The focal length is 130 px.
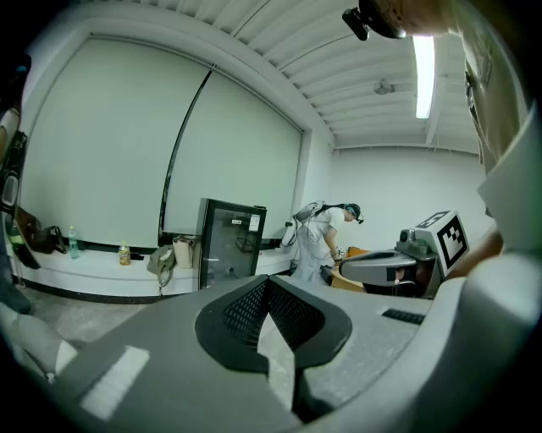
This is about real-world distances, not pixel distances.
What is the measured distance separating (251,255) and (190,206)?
826mm

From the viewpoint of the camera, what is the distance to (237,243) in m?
0.768

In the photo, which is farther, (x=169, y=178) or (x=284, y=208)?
(x=284, y=208)

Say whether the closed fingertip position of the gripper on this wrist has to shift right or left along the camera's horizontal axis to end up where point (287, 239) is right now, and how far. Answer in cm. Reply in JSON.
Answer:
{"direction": "right", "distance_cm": 22.1}

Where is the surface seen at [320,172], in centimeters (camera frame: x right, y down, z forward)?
(96.7, -78.2, 227.4)

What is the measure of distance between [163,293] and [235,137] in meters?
1.766

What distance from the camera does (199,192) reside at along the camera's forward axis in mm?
1196

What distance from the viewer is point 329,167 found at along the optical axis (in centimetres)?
253.8

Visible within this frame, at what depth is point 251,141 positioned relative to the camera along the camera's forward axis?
1480 millimetres

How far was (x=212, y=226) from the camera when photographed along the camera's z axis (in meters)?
0.665

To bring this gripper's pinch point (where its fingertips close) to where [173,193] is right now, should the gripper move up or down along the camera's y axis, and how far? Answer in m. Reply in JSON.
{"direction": "up", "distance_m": 0.249}

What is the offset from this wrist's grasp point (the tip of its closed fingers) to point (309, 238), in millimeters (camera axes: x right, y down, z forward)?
(436, 217, 1265)

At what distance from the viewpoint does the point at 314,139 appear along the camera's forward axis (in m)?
2.047

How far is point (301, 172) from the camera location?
2.052 metres

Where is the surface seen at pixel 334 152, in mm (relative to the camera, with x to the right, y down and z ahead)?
(1483, -1416, 2596)

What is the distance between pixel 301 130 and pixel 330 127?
712mm

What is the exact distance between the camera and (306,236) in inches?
55.69

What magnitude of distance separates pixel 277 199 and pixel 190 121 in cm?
147.0

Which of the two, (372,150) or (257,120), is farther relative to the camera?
(372,150)

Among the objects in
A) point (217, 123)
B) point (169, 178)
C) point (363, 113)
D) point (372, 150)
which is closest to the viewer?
point (169, 178)

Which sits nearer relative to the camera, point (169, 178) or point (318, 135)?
point (169, 178)

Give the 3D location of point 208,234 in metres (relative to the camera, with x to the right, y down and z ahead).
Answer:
(-0.337, 0.116, 0.662)

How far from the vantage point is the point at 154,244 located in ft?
3.036

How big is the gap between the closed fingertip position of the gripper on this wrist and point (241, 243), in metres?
0.710

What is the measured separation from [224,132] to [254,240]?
1242mm

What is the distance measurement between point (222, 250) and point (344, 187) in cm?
262.2

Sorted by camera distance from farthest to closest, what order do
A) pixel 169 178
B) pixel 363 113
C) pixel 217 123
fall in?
pixel 363 113 > pixel 217 123 > pixel 169 178
